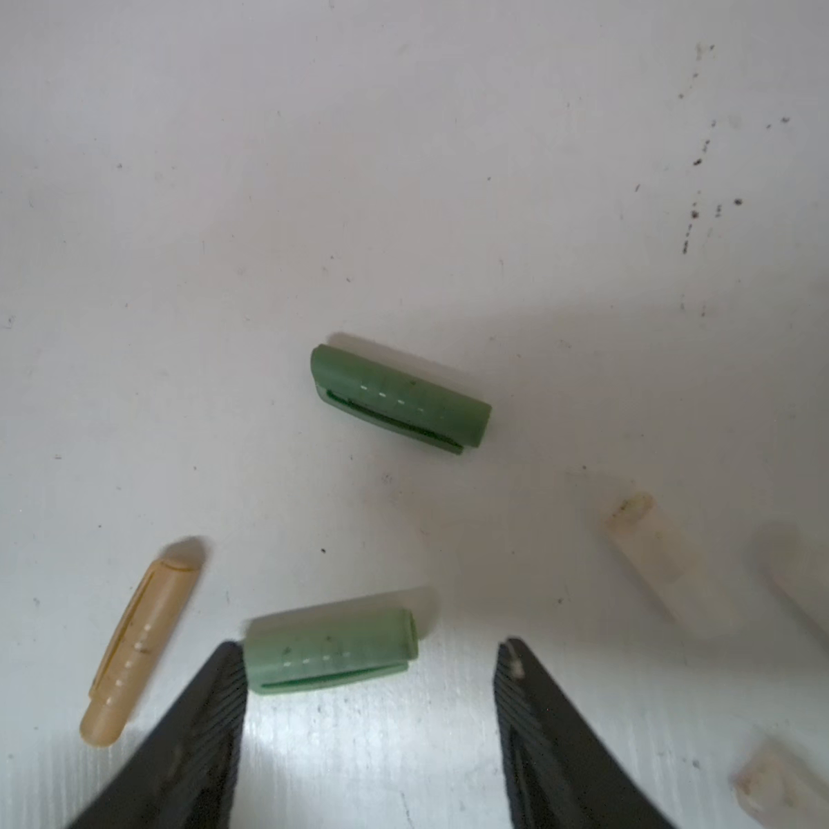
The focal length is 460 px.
**Question:** With image x growing to the right, if the target is the tan cap @ <157, 602> and the gripper is at the green cap @ <383, 395>, is the error (target x minus gripper x) negative or positive?
**Answer:** Negative.

**Question:** In the camera image, is it false that the green cap @ <383, 395> isn't on the tan cap @ <157, 602>'s right?
**Answer:** Yes.

